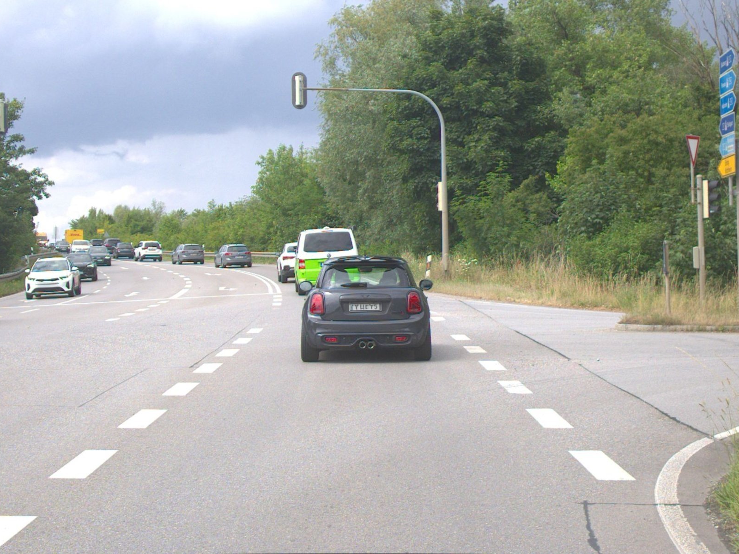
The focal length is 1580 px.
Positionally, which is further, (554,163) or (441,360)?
(554,163)

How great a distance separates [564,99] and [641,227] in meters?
21.0

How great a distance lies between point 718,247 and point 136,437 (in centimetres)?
2528

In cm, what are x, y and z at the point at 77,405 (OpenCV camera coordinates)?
(-291, 127, 1574)

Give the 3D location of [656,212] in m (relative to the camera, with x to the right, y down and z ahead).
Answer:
(7.74, -1.73, 42.83)

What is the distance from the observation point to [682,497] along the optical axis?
9921 millimetres

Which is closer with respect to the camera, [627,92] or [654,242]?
[654,242]

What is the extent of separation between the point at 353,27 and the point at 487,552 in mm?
68467

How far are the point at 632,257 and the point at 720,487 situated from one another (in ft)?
95.0

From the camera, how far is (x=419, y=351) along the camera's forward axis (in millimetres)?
20012

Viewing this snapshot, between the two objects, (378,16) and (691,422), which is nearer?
(691,422)

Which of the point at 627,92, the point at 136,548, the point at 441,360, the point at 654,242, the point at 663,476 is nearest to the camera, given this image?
the point at 136,548

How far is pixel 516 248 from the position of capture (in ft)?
155

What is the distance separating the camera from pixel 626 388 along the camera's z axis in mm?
17309

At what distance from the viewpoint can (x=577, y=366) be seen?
65.6 feet

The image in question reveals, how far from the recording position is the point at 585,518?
9228 millimetres

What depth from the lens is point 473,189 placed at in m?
57.6

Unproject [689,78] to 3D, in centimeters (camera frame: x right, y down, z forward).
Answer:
(1397, -863, 6929)

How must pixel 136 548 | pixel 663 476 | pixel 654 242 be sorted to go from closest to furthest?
pixel 136 548 → pixel 663 476 → pixel 654 242

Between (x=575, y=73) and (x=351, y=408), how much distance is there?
1790 inches

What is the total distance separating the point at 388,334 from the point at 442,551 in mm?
11883

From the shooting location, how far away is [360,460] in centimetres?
1166

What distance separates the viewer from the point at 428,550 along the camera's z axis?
8.21 metres
